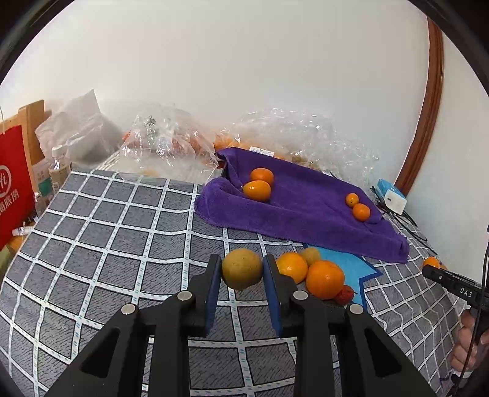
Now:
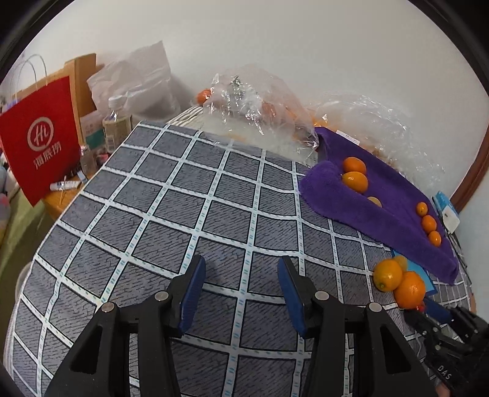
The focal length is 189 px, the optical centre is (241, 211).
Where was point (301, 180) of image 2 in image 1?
[197, 199]
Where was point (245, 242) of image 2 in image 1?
[141, 255]
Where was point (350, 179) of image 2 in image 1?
[250, 188]
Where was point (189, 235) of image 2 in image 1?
[101, 253]
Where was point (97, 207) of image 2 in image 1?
[43, 240]
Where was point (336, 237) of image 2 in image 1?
[231, 242]
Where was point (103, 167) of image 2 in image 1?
[47, 210]
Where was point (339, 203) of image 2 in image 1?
[228, 212]
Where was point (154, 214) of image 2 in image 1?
[79, 241]
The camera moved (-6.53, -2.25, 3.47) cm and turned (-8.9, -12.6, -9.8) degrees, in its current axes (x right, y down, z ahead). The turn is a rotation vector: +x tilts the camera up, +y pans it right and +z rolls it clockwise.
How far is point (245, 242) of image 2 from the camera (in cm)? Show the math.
In image 1: (141, 255)
Lens distortion: too large to triangulate
Estimated depth ~ 14.5 cm
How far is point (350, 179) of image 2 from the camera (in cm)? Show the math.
In image 1: (250, 188)
Lens distortion: too large to triangulate
Estimated depth ~ 21.5 cm
